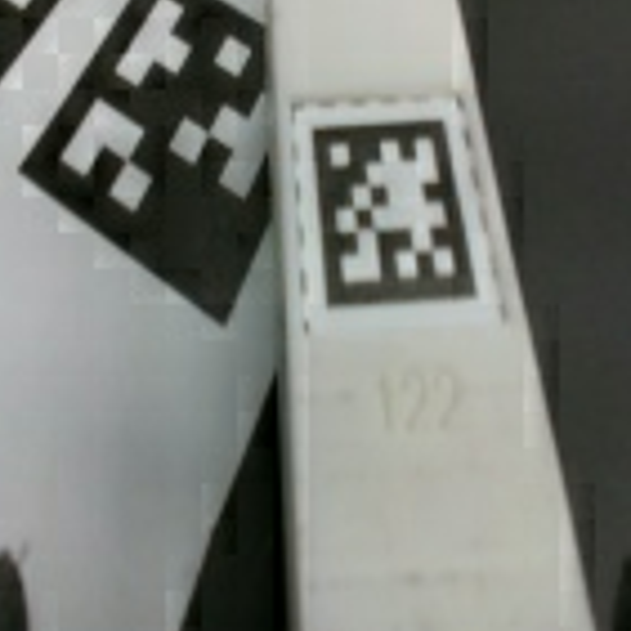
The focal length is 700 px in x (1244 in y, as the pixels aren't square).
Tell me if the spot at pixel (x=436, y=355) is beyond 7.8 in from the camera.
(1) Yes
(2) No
2
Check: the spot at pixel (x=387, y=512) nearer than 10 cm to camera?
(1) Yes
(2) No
1
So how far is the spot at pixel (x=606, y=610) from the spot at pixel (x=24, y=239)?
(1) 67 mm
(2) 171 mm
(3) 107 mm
3
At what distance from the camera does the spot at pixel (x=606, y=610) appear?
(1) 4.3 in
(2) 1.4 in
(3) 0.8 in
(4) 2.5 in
1
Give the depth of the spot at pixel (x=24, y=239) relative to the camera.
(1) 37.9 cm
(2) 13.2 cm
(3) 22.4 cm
2
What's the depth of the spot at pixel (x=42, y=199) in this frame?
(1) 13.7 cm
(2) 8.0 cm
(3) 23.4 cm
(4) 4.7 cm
1
